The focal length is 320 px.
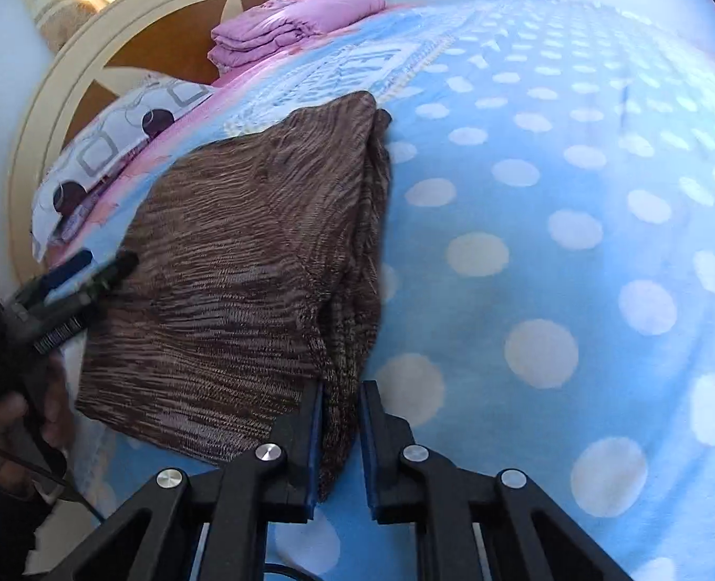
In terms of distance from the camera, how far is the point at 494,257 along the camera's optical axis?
0.138m

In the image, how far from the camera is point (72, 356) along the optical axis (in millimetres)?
222

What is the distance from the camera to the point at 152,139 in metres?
0.590

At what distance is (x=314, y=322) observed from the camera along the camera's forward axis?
122 millimetres

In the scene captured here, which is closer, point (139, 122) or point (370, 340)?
point (370, 340)

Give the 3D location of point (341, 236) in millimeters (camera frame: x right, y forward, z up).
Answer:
(-7, 142, 24)

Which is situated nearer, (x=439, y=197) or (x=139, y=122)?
(x=439, y=197)

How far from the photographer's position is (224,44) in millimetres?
821

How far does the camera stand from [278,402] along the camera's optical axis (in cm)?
11.7

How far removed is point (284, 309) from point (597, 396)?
0.127 m

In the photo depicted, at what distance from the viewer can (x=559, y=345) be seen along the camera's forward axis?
0.341 feet

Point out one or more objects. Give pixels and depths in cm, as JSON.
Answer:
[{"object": "blue polka-dot blanket", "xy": [597, 207], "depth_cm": 13.4}]

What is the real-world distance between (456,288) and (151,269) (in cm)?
18.2

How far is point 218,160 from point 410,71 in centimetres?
24.6

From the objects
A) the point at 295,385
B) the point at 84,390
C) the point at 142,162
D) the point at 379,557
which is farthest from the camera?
the point at 142,162

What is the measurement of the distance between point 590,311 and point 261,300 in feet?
0.460

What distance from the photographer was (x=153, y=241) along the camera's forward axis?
7.77 inches

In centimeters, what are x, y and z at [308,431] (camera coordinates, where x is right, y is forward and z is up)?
(-1.4, 8.5, -4.0)
